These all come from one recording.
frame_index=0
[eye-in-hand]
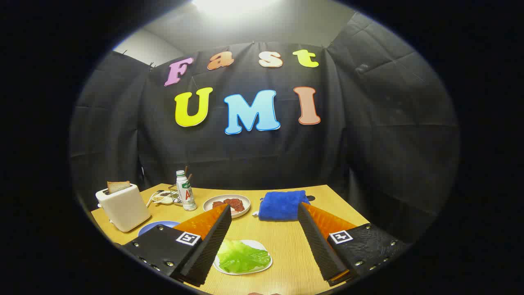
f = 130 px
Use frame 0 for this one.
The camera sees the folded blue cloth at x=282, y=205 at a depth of 0.447m.
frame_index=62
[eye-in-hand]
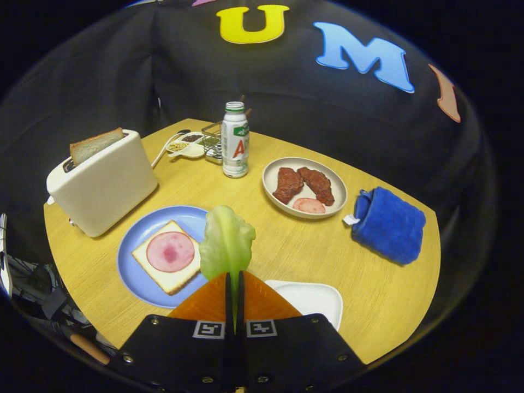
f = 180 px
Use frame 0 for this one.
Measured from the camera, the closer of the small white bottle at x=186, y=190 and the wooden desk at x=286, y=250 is the wooden desk.
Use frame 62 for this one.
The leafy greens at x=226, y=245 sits 0.146m from the camera.
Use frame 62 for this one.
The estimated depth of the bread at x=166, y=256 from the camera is 0.232m.
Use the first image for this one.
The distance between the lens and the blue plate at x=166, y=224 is 0.290m.
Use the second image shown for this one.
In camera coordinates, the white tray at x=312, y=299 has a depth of 0.224m.
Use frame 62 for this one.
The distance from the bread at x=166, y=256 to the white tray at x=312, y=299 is 0.241m.
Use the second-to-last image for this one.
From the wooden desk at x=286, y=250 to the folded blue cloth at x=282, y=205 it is 0.206m.
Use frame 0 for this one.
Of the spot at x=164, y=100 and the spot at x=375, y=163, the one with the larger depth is the spot at x=164, y=100.
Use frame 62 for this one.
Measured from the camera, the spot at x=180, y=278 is 0.213m away.
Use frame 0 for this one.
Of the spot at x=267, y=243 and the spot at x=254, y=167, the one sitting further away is the spot at x=254, y=167.
